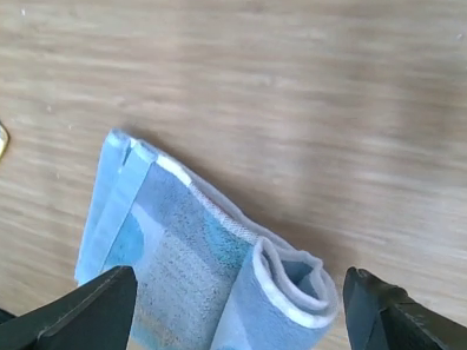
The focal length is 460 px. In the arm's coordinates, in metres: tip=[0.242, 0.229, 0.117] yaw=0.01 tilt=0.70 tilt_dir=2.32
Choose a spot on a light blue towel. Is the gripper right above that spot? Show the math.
Light blue towel: pixel (235, 304)
Where the gripper would land: (343, 191)
Error right in the picture ≈ -0.038 m
Error up in the picture ≈ -0.056 m
Picture right, in the arm's axes = (cos(yaw), sin(yaw)) = (cos(0.01), sin(0.01)) = (1.000, 0.010)
Picture up, in the arm's axes = (-sin(yaw), cos(yaw)) = (-0.010, 1.000)
Move = error right × picture right + error up × picture up = -0.038 × (1.000, 0.010) + (-0.056) × (-0.010, 1.000) = (-0.037, -0.056) m
New position = tip + move = (0.242, 0.229) + (-0.037, -0.056) = (0.205, 0.173) m
Distance to move = √((-0.037)² + (-0.056)²) = 0.067 m
Lined up (within 0.02 m)? 0.067 ≥ 0.02, so no
